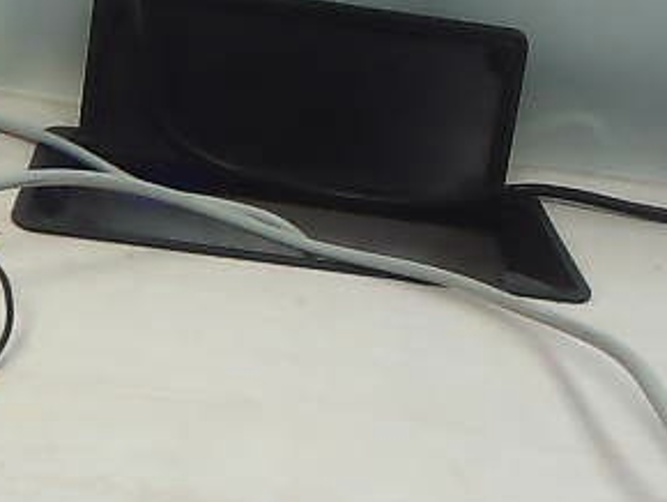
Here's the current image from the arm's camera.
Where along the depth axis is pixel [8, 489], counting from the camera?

0.309m

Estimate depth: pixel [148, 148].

0.529m

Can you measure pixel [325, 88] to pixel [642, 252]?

0.179m

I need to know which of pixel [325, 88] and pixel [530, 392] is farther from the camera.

pixel [325, 88]

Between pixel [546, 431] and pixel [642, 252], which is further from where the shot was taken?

pixel [642, 252]

